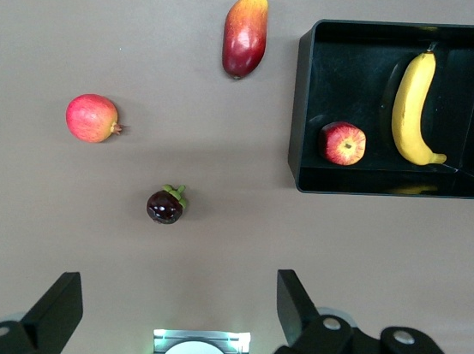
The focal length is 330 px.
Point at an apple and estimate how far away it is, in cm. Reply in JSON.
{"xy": [341, 141], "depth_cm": 50.9}
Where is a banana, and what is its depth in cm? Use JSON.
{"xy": [417, 77], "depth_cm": 51.4}
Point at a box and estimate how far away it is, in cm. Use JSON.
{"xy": [352, 63], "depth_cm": 53.6}
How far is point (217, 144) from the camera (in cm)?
57.5
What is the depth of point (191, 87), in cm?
55.0
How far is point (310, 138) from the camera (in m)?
0.569
